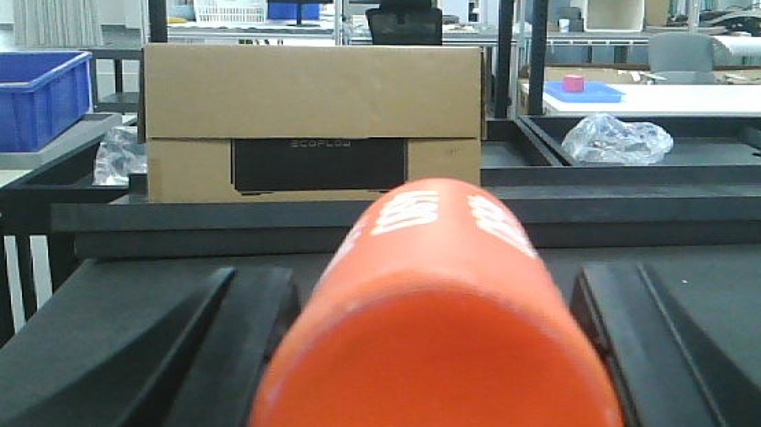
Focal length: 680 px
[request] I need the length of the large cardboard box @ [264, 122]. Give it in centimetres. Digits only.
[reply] 44.2
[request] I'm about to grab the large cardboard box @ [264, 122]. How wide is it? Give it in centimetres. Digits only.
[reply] 20.6
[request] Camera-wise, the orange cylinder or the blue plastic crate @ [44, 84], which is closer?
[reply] orange cylinder
